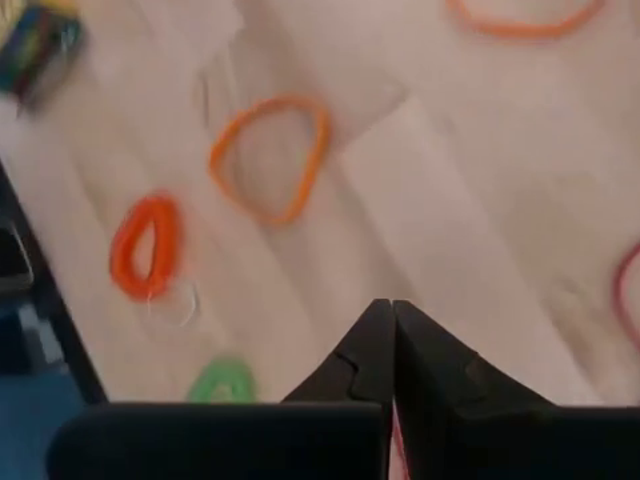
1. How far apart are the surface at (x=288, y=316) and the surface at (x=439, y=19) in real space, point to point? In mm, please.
146 mm
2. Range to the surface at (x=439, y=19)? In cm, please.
16.7 cm
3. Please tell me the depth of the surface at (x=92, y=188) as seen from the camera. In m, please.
0.264 m
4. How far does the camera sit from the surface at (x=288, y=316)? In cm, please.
20.9 cm
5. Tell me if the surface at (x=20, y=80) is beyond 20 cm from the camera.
yep
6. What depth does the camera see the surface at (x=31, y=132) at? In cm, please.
28.5 cm
